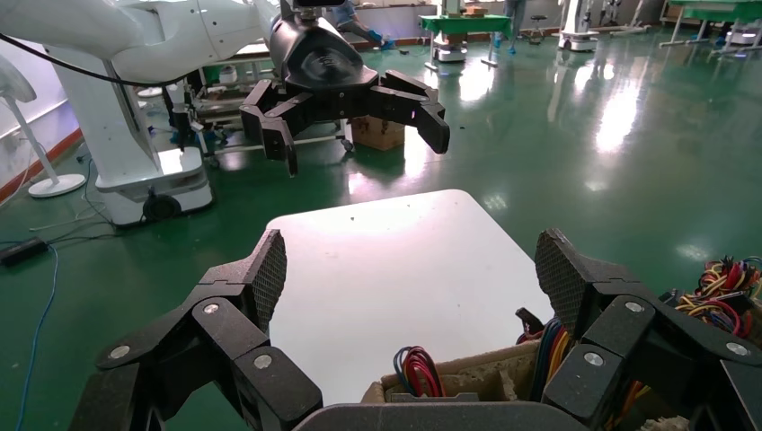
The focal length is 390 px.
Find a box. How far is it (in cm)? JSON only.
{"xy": [376, 134], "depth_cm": 286.5}
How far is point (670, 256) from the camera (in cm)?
185.2
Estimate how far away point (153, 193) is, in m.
2.113
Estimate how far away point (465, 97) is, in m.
3.873
